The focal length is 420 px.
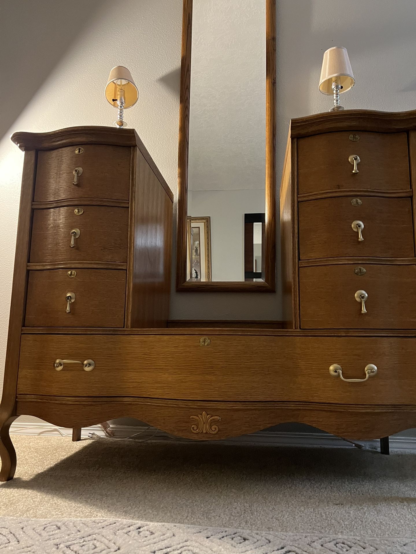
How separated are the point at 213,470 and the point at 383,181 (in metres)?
0.97

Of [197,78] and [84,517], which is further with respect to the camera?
[197,78]

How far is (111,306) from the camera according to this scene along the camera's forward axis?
1.18 meters

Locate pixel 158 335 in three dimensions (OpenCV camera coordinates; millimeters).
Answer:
(-133, 157, 1126)

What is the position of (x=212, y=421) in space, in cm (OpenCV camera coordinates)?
(1, 37, 107)

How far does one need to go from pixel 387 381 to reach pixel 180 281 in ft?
3.01

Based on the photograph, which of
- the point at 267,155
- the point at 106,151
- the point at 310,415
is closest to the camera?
the point at 310,415

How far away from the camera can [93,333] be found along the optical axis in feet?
3.78

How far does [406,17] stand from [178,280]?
1.48 metres

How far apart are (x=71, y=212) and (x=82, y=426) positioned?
0.60 meters

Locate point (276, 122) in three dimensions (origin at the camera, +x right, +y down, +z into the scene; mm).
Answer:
(294, -659, 1780)

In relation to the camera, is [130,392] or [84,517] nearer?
[84,517]

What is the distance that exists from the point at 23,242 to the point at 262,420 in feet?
2.76

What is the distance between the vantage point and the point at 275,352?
1.08 m

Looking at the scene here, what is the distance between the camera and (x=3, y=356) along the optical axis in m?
1.81

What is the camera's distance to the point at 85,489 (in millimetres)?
1064

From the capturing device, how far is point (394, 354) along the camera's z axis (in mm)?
1045

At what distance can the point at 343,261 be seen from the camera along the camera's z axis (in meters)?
1.10

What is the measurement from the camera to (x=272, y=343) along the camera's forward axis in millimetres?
1082

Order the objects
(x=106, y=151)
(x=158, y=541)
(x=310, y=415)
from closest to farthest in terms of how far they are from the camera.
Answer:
1. (x=158, y=541)
2. (x=310, y=415)
3. (x=106, y=151)

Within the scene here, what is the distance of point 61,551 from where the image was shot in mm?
721

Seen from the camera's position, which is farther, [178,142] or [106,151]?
[178,142]

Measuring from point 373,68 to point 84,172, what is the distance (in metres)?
1.31
